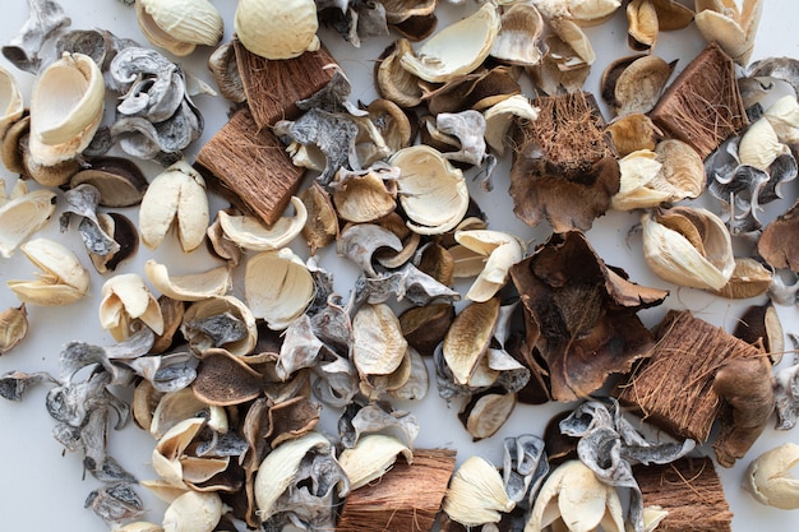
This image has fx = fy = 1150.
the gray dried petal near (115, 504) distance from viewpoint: 15.0 inches.
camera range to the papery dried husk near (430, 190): 15.2 inches.
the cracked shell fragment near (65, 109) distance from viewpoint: 14.7 inches.
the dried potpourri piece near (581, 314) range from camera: 14.9 inches.
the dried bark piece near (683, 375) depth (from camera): 15.1 inches.
